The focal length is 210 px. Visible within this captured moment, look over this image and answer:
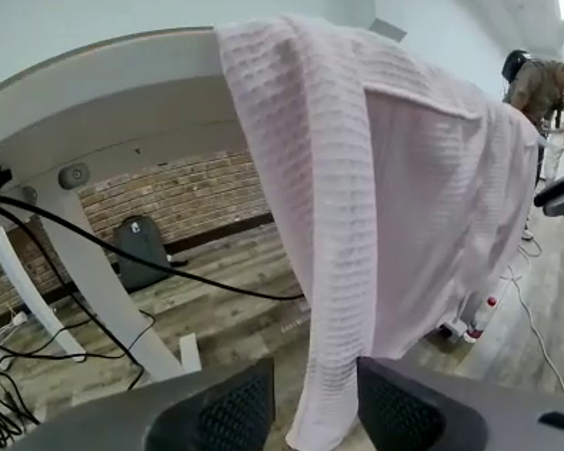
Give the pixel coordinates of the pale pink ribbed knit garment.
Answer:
[389, 213]

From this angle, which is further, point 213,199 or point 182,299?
point 213,199

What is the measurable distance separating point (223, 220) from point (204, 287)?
613mm

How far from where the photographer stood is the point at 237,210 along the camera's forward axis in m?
1.68

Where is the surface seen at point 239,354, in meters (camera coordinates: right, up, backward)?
(-0.189, -0.514, -0.783)

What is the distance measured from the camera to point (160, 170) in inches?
52.95

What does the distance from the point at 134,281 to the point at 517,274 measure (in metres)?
2.33

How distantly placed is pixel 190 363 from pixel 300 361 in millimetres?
446

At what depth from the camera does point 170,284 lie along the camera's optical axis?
4.023ft

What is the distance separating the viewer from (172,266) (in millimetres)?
1397

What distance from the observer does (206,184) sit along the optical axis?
4.969ft

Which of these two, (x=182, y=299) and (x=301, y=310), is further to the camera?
(x=182, y=299)

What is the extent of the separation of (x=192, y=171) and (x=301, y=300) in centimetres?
109.9

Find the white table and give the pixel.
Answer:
[76, 84]

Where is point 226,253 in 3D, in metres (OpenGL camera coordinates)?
(-0.381, -0.184, -1.467)

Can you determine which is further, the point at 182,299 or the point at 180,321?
the point at 182,299

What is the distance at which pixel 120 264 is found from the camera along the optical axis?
116.8 cm

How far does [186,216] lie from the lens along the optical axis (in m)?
1.51

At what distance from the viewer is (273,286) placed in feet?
3.69
